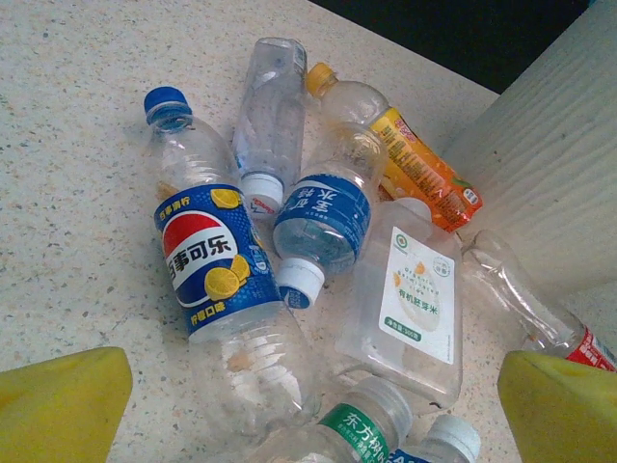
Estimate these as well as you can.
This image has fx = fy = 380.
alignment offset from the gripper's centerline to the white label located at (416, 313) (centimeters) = right by 6.9, then down by 9.1
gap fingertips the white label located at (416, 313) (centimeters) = 17.6
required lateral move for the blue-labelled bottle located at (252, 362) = left
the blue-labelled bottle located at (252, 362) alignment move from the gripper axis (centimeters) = left by 3.1, then down by 7.3
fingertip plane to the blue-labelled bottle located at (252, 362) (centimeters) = 7.2
